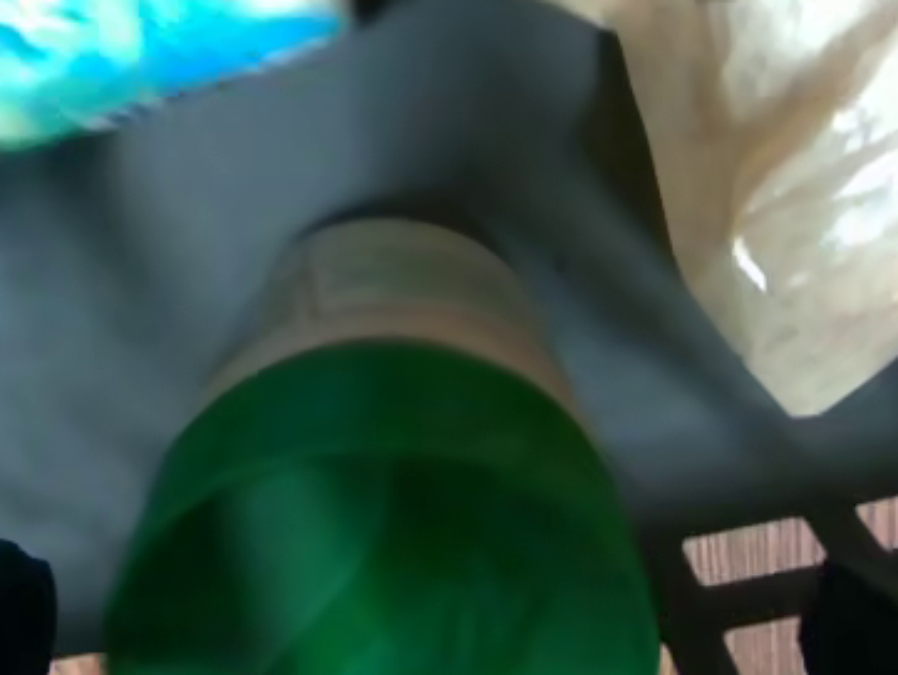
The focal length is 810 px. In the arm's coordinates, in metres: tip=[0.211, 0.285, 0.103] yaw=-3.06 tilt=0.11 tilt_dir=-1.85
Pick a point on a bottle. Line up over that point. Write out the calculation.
Bottle: at (380, 581)
Going straight down, the gripper lands at: (412, 592)
Offset right in the picture ≈ -0.003 m
Offset up in the picture ≈ 0.011 m
Picture right, in the arm's axes = (cos(yaw), sin(yaw)) = (cos(-3.06), sin(-3.06)) = (-0.997, -0.082)
Picture up, in the arm's axes = (-sin(yaw), cos(yaw)) = (0.082, -0.997)
Move = offset right · picture right + offset up · picture up = -0.003 · (-0.997, -0.082) + 0.011 · (0.082, -0.997) = (0.004, -0.011) m
Goal = tip + move = (0.211, 0.285) + (0.004, -0.011) = (0.215, 0.274) m
Length of the move = √(0.004² + (-0.011)²) = 0.012 m
Lined up to begin with (within 0.02 m)? 0.012 < 0.02, so yes
